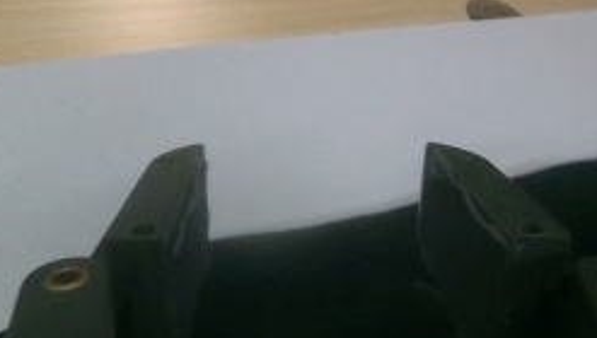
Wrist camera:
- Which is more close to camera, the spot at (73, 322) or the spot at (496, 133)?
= spot at (73, 322)
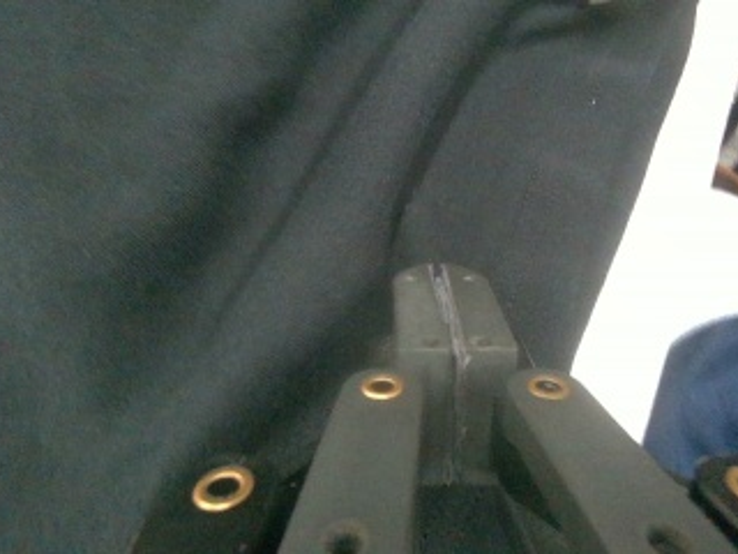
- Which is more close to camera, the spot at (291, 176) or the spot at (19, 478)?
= spot at (19, 478)
